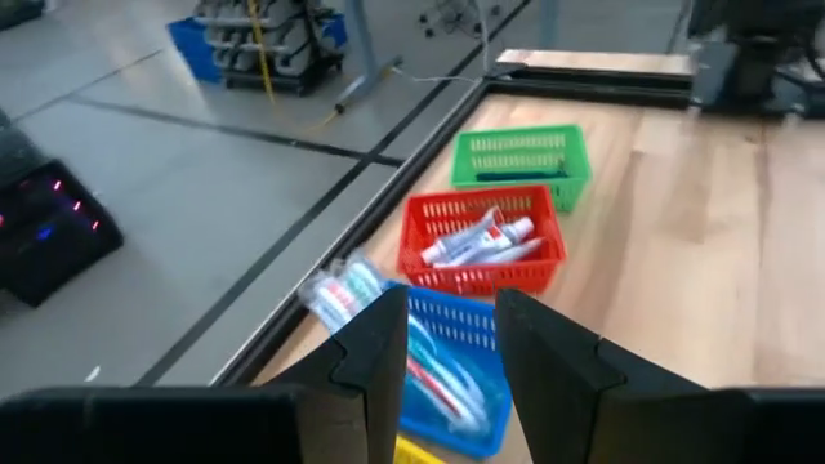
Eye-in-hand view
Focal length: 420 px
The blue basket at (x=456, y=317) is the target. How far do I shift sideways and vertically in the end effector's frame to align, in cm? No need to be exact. Right: 2 cm, down: 14 cm
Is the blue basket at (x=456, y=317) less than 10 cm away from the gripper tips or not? No
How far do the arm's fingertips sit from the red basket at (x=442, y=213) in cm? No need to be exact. 37 cm
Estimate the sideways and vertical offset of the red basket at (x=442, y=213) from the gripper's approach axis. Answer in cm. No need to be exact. Right: 2 cm, down: 8 cm
